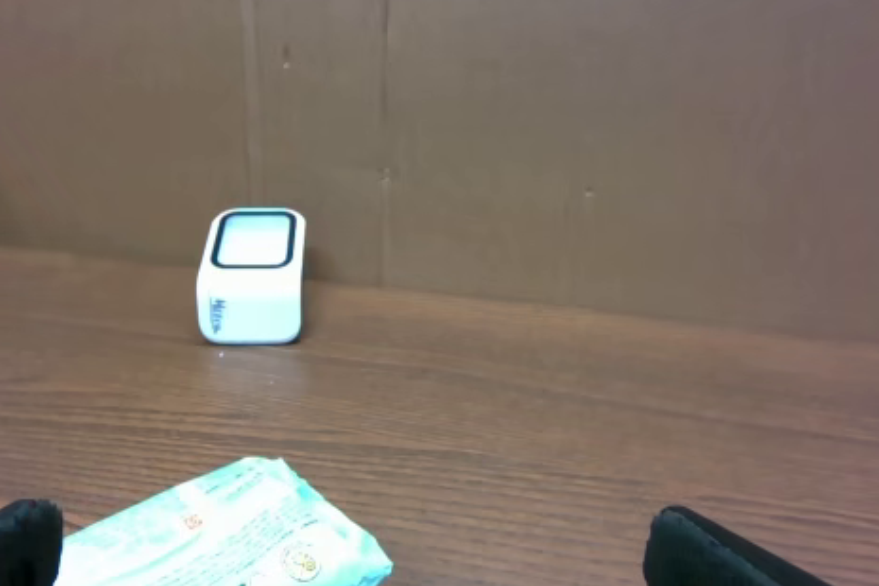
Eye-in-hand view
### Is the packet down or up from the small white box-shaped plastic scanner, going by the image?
down

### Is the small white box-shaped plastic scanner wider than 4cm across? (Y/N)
Y

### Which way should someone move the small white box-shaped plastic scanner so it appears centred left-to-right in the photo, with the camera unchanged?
right

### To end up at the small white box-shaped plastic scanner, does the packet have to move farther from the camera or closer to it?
farther

